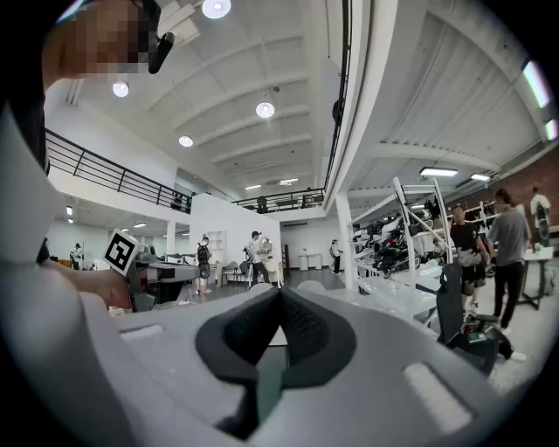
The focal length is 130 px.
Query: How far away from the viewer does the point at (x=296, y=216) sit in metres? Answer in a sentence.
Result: The depth is 6.06 meters.
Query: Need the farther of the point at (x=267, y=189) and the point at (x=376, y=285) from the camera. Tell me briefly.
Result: Probably the point at (x=267, y=189).
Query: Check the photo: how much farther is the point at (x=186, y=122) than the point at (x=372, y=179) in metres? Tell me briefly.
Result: By about 1.19 meters.
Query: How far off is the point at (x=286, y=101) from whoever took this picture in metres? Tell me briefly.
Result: Close to 4.09 meters.
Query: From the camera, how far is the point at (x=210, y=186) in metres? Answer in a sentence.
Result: It's roughly 7.32 meters from the lens.
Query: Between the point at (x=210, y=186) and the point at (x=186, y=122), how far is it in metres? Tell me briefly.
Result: Roughly 3.80 meters in a straight line.
